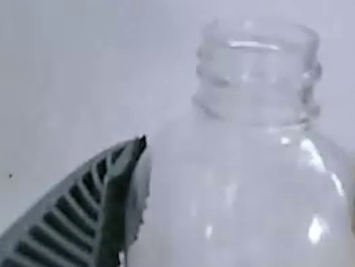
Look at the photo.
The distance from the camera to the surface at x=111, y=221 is 108 millimeters.
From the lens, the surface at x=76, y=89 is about 208 millimeters away.
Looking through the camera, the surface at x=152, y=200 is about 108 millimeters away.
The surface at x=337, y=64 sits 237 millimeters from the camera.
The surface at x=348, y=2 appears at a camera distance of 247 millimeters.
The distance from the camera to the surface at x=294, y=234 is 103 millimeters.
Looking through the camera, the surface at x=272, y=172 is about 105 millimeters away.
